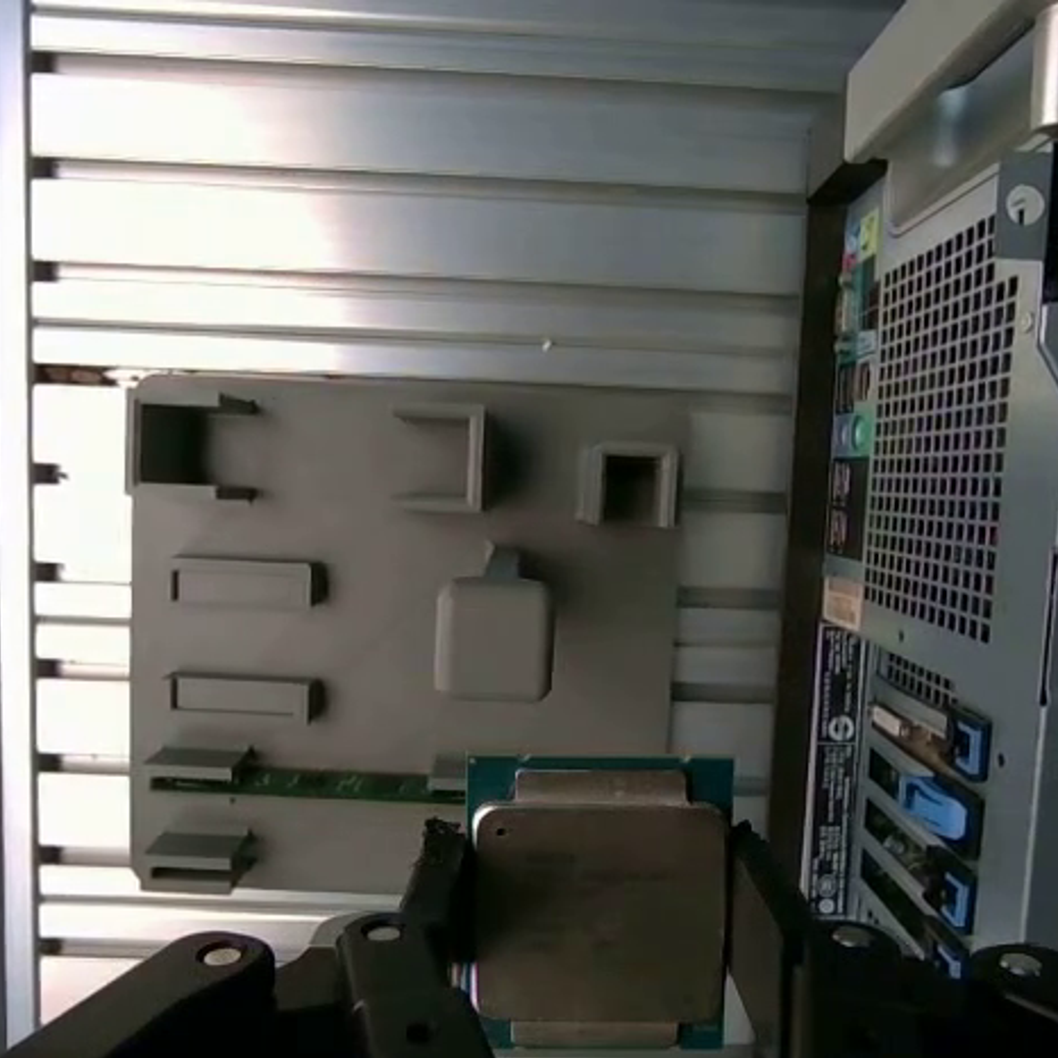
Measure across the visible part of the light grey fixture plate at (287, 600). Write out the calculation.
Real span ≈ 21.6 cm
Edges: (133, 631), (671, 641)
Span in pixels = sqrt((671 - 133)^2 + (641 - 631)^2) = 538 px
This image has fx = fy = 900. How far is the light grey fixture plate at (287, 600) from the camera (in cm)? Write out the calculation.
Distance = focal length * real span / span in pixels = 900 * 21.6 / 538 = 36.1 cm
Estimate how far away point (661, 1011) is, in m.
0.150
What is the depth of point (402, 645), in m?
0.361
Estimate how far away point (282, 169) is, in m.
0.350
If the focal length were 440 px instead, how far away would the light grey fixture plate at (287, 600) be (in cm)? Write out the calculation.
Distance = focal length * real span / span in pixels = 440 * 21.6 / 538 = 17.7 cm
